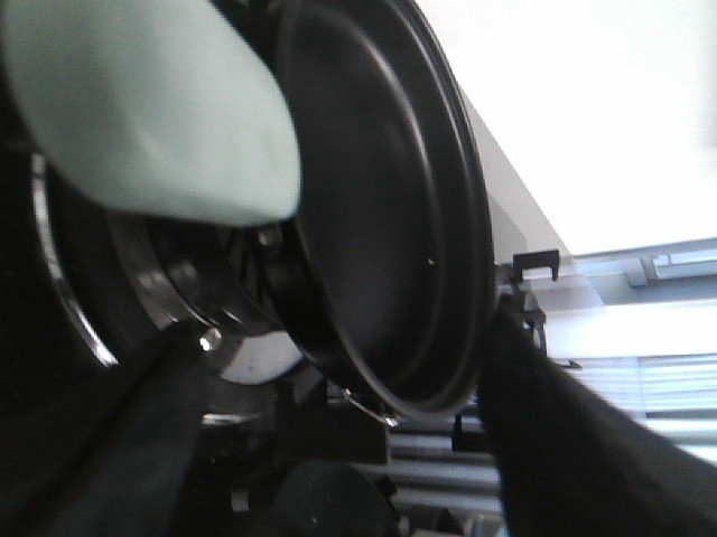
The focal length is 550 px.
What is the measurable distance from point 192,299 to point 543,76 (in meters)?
0.511

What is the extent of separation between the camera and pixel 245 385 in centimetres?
21.8

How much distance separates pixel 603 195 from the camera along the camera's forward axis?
88.7 centimetres

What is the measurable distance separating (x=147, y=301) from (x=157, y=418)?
0.335 feet

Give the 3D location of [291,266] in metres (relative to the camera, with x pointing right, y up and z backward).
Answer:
(-0.017, -0.006, -0.138)

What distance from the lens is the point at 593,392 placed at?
84 mm

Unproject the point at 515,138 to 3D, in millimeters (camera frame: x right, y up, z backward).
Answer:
(205, 138, -721)

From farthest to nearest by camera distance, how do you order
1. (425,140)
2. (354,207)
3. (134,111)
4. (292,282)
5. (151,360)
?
(425,140) → (354,207) → (292,282) → (151,360) → (134,111)

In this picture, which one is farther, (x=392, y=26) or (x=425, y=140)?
(x=425, y=140)

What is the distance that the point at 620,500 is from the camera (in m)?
0.068

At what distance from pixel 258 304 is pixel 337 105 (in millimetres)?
86

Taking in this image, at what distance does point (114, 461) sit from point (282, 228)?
72 millimetres

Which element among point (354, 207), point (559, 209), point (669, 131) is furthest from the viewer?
point (559, 209)

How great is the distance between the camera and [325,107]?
21.4 cm

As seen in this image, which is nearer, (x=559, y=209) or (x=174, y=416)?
(x=174, y=416)

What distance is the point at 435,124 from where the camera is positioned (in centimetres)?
26.5

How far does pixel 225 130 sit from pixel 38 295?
0.396 ft

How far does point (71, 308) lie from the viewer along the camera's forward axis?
0.166 m

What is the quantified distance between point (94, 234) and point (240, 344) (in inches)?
2.84

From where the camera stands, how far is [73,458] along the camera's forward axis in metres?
0.067

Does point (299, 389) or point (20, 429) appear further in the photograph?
point (299, 389)

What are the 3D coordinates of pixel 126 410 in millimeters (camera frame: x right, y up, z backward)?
(-33, -23, -77)

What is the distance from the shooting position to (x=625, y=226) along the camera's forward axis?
101.6 cm
